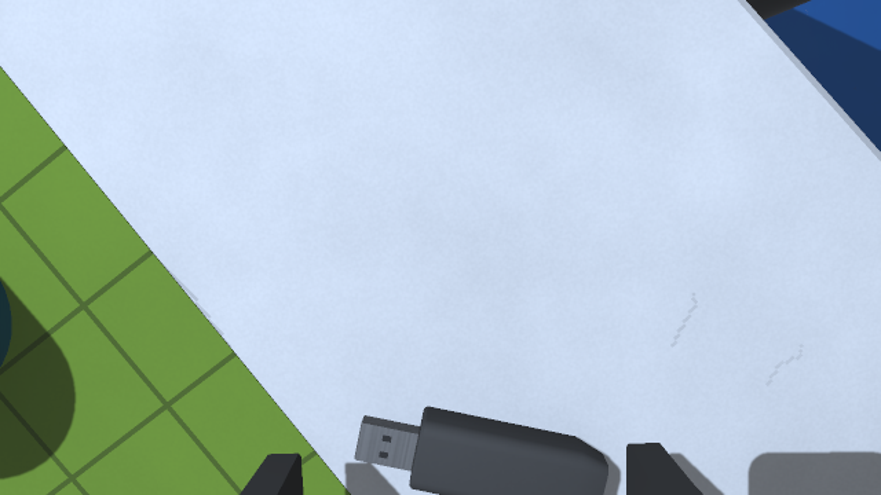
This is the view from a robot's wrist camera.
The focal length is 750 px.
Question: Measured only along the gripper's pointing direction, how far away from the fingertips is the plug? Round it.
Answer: 1 cm ahead.

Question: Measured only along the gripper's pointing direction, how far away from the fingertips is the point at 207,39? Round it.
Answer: 2 cm ahead.

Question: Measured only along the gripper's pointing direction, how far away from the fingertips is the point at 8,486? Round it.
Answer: 2 cm ahead.

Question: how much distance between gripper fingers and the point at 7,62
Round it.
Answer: Close to 12 cm.

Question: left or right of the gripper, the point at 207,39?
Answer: Left for the point at 207,39.

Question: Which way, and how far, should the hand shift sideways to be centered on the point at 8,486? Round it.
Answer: About 10 cm left, I think.

